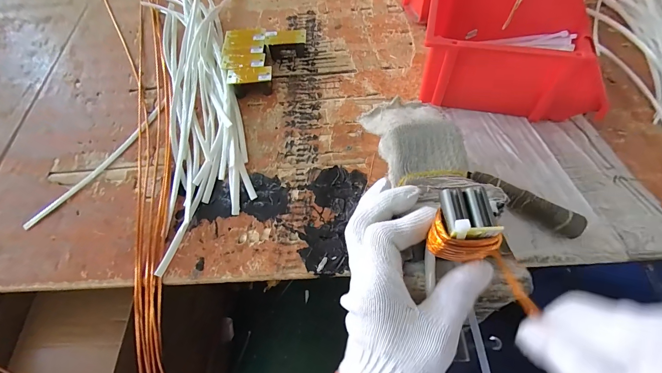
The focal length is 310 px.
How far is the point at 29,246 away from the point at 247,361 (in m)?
0.804

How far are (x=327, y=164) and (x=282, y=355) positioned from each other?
0.859 metres

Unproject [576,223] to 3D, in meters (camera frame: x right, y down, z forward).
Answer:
(0.279, 0.042, 0.353)

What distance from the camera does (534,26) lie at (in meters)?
0.490

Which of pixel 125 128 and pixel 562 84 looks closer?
pixel 562 84

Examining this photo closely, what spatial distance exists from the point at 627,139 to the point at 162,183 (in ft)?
2.160

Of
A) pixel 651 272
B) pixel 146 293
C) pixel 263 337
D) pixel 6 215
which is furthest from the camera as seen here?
pixel 263 337

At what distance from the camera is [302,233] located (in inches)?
15.79

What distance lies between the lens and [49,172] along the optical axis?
46.7cm

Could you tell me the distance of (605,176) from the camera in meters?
0.410

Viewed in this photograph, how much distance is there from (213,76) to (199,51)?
0.225 feet

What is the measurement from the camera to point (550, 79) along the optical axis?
1.300 feet

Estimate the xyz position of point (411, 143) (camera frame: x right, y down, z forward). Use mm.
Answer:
(82, -44, 317)

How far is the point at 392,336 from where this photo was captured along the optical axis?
0.694 ft

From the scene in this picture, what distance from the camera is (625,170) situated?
1.346 feet

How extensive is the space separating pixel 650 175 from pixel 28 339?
3.645ft

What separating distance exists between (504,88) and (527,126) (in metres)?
0.072

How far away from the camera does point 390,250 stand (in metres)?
0.225

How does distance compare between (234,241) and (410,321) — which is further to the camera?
(234,241)

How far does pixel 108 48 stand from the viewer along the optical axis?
2.032 ft

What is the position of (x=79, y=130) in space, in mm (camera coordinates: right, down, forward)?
(-407, -91, 503)

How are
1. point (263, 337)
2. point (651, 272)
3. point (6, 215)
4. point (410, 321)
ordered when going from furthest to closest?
point (263, 337), point (651, 272), point (6, 215), point (410, 321)

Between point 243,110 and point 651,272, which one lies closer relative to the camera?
point 243,110
